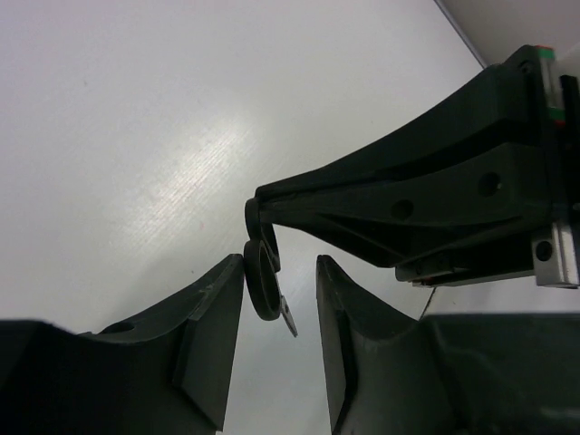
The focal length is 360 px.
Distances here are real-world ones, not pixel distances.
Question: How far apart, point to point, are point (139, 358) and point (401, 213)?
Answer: 0.107 meters

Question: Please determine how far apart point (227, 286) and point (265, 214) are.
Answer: 0.062 meters

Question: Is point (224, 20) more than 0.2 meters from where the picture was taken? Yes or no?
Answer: yes

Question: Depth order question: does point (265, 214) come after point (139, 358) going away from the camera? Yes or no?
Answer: yes

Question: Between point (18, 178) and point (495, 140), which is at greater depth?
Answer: point (18, 178)

